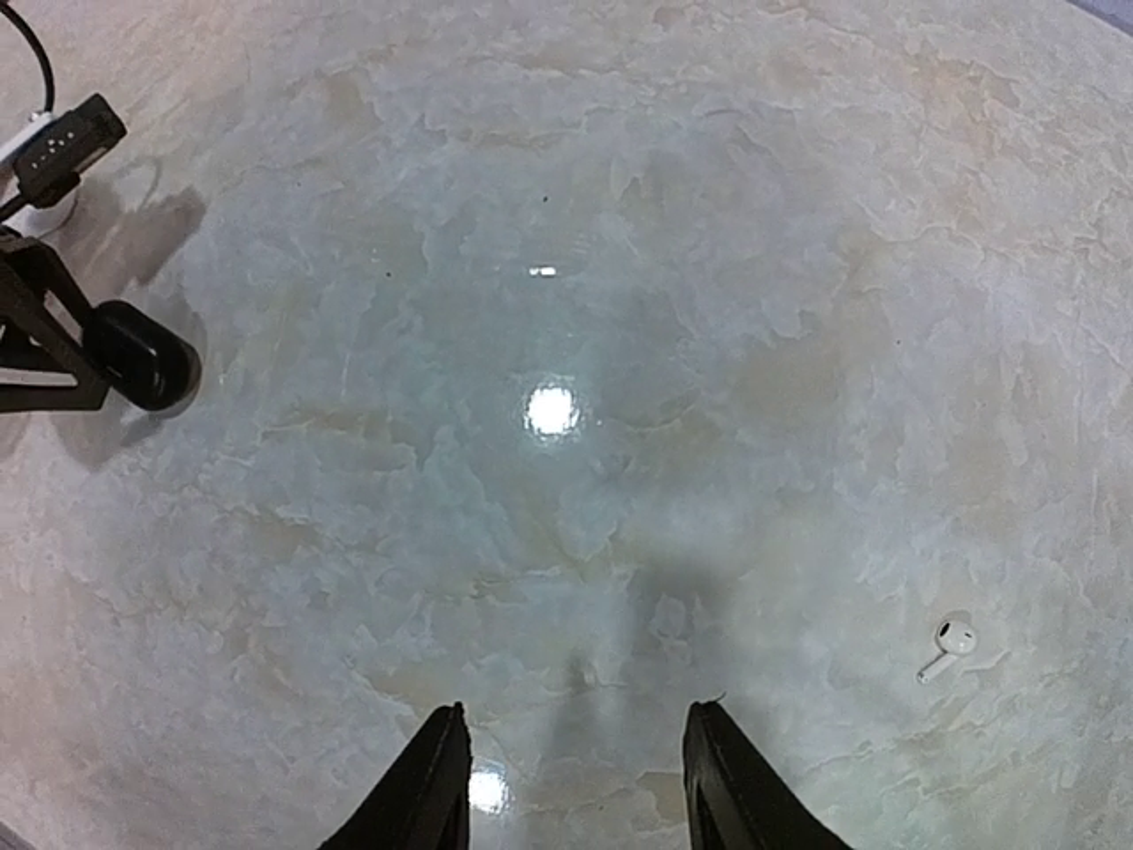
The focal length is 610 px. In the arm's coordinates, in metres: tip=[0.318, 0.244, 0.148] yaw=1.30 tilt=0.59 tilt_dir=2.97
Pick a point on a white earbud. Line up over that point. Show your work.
White earbud: at (958, 641)
Going straight down, the gripper lands at: (597, 611)
Error right in the picture ≈ 0.161 m
Error up in the picture ≈ -0.027 m
Picture right, in the arm's axes = (cos(yaw), sin(yaw)) = (cos(1.30), sin(1.30)) = (0.267, 0.964)
Picture up, in the arm's axes = (-sin(yaw), cos(yaw)) = (-0.964, 0.267)
Move = error right × picture right + error up × picture up = 0.161 × (0.267, 0.964) + (-0.027) × (-0.964, 0.267) = (0.069, 0.148) m
New position = tip + move = (0.318, 0.244) + (0.069, 0.148) = (0.387, 0.392) m
Distance to move = √(0.069² + 0.148²) = 0.163 m
Lined up already (within 0.02 m)? 0.163 ≥ 0.02, so no
